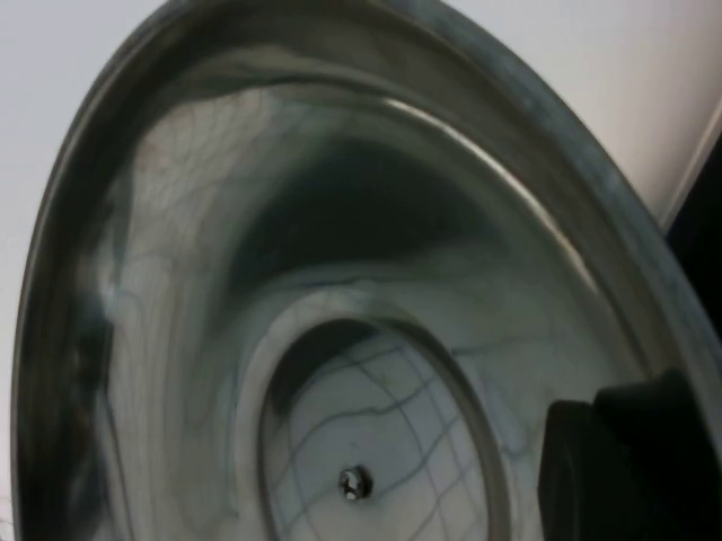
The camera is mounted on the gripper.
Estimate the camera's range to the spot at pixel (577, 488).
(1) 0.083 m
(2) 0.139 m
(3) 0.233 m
(1)
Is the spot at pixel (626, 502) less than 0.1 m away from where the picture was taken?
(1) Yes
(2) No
(1)
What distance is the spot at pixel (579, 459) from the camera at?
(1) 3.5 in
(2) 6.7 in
(1)
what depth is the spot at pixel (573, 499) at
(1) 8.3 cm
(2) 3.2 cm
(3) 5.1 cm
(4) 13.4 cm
(1)
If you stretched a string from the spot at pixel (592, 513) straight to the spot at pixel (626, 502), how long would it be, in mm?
5 mm
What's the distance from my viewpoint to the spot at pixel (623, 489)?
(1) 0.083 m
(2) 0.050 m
(1)
